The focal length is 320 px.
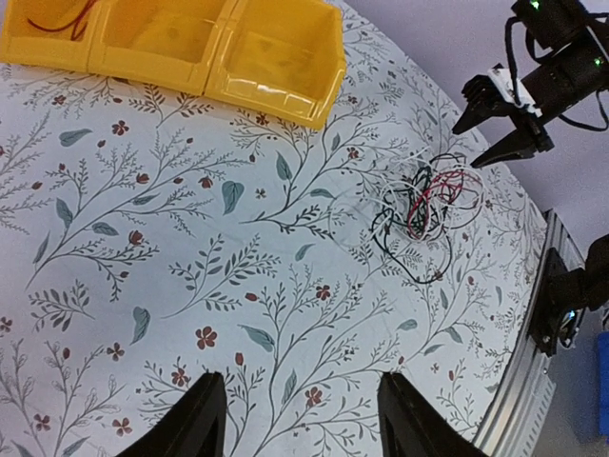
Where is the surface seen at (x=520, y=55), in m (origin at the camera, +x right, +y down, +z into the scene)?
(0.380, -0.291, 0.421)

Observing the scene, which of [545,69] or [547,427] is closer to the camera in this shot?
[545,69]

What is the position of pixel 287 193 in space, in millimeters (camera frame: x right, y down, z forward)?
(-13, -28, 298)

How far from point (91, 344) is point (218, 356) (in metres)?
0.09

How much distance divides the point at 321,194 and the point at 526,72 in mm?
459

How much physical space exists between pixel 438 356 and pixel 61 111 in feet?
1.45

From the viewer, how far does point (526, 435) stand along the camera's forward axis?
0.29 m

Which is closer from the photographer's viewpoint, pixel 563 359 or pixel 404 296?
pixel 404 296

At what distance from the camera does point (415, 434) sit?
6.4 centimetres

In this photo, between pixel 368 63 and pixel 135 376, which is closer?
pixel 135 376

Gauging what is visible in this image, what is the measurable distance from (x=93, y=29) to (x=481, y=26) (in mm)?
579

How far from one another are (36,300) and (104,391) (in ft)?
0.28

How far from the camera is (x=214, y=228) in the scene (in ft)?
0.85

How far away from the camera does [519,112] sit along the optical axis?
10.64 inches

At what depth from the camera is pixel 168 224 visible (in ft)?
0.80

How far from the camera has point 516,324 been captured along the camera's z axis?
0.35 metres

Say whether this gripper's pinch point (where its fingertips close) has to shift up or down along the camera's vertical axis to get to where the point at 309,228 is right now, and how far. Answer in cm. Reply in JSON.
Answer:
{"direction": "up", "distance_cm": 4.7}

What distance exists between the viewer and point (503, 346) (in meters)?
0.33

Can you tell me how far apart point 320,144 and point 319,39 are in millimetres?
147

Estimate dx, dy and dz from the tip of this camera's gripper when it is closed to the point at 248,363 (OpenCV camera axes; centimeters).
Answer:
(-4.0, 5.2, 13.2)

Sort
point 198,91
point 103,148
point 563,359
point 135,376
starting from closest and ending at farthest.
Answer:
point 135,376 < point 103,148 < point 198,91 < point 563,359

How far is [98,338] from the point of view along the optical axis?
190mm

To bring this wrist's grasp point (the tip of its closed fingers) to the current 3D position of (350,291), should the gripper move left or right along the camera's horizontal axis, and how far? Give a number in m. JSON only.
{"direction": "right", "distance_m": 0.043}

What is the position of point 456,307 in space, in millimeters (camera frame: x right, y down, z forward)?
(171, 92, 322)

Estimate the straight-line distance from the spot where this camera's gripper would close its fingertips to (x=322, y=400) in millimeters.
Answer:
166

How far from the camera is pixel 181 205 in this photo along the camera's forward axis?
25.5cm

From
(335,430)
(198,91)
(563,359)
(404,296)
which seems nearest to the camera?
(335,430)
